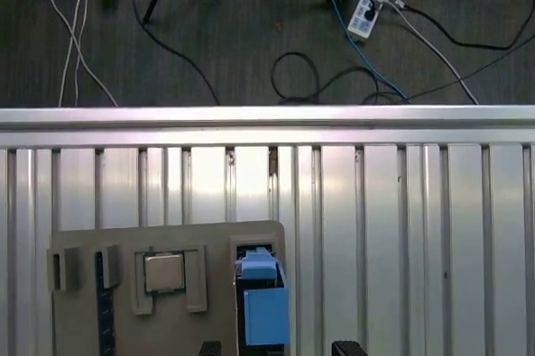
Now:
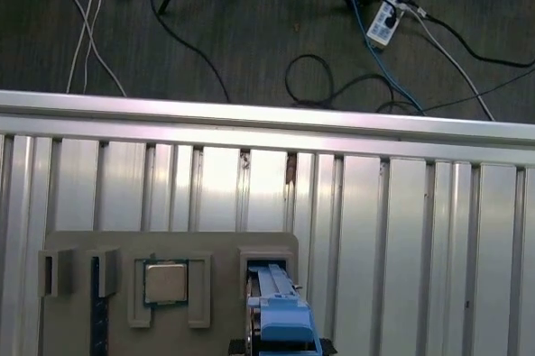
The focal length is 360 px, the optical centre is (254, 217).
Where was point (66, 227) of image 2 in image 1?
[70, 228]
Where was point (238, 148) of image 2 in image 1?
[223, 146]
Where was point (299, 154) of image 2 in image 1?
[280, 148]
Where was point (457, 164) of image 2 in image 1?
[426, 146]
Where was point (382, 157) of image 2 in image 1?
[357, 145]
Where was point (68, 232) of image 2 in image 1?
[72, 231]
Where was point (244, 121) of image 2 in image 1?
[226, 120]
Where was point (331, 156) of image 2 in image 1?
[309, 147]
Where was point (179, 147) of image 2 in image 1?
[169, 149]
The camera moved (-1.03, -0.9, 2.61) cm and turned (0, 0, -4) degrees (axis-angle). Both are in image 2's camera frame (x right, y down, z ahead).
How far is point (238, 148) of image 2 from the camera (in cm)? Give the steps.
In image 1: (223, 146)
Lens distortion: small
Without the rotation = (223, 146) rotated by (0, 0, 4) degrees = (228, 144)
Disparity in x = 228 - 238 = -10 px
Pixels from centre = 228 - 254 = -26 px
Depth = (focal length × move right - pixels from centre × move ahead) / disparity = (360 × (-1.03) - (-26) × 2.61) / (-10) = (-370.8 - (-67.86)) / (-10) = -302.94 / (-10) = 30.3 cm
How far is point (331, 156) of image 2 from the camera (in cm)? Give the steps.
In image 1: (309, 147)
Lens distortion: small
Without the rotation = (309, 147) rotated by (0, 0, 4) degrees = (314, 151)
Disparity in x = 314 - 331 = -17 px
Pixels from centre = 314 - 254 = 60 px
Depth = (focal length × move right - pixels from centre × move ahead) / disparity = (360 × (-1.03) - 60 × 2.61) / (-17) = (-370.8 - 156.6) / (-17) = -527.4 / (-17) = 31.0 cm
